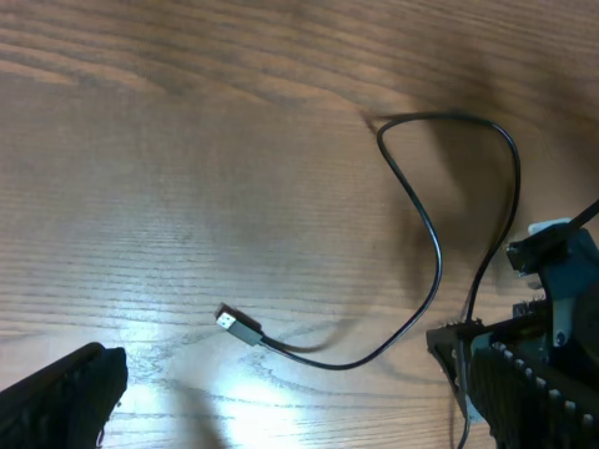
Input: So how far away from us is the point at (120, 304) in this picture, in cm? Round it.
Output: 31cm.
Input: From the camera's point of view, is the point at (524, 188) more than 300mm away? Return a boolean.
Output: True
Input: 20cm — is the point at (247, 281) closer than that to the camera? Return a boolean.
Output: False
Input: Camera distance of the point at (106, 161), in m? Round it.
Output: Somewhere near 0.29m.
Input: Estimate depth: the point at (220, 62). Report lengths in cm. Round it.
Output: 30cm from the camera.
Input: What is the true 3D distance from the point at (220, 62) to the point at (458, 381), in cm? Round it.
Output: About 29cm apart.
